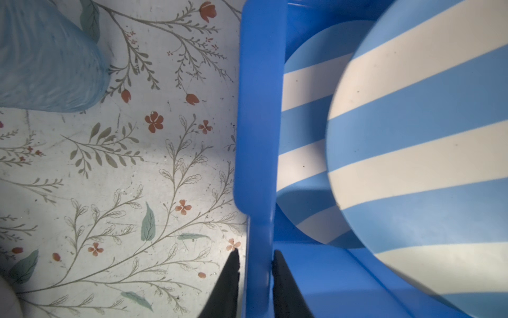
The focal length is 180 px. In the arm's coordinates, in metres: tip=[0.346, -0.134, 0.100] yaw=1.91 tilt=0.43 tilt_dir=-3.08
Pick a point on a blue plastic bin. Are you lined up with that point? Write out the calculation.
Blue plastic bin: at (348, 286)
Spot straight below the gripper: (252, 262)
Gap right in the picture ≈ 0.072 m
Gap up in the picture ≈ -0.036 m
Picture right, in the arm's axes = (cos(yaw), sin(yaw)) = (cos(1.91), sin(1.91)) = (-0.333, 0.943)
Picture up, in the arm's axes = (-sin(yaw), cos(yaw)) = (-0.943, -0.333)
Move = gap right × picture right + gap up × picture up = 0.072 × (-0.333, 0.943) + (-0.036) × (-0.943, -0.333) = (0.010, 0.080) m
Target = tip + move = (0.346, -0.134) + (0.010, 0.080) = (0.356, -0.054) m
Distance to move = √(0.010² + 0.080²) = 0.081 m
Lined up (within 0.02 m)? 0.081 ≥ 0.02, so no
